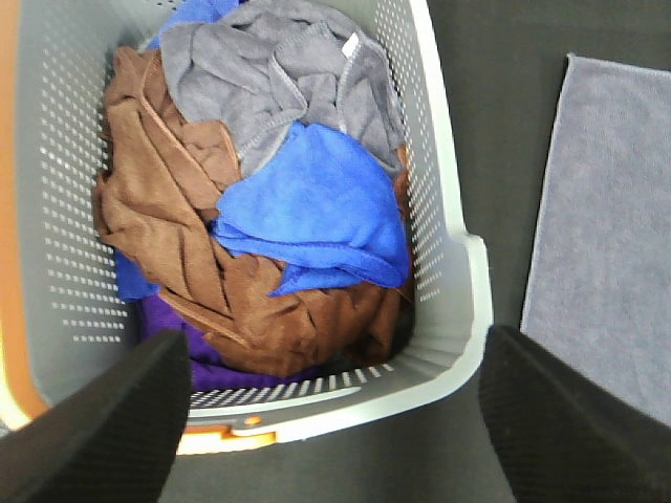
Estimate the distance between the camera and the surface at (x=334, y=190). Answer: That's 41.3cm.
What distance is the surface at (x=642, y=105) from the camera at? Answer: 50.2cm, roughly.
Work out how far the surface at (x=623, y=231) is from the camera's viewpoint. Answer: About 47.5cm.
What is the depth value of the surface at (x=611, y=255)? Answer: Estimated at 47.0cm.
